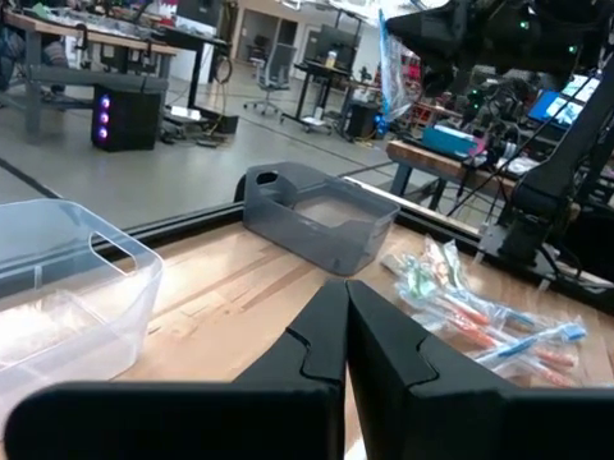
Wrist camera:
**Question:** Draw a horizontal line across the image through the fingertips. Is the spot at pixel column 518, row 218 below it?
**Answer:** No

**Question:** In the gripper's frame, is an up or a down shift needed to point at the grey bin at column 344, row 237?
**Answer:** Down

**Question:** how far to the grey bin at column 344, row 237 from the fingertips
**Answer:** About 15.9 in

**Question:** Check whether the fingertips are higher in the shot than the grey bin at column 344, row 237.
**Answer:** No

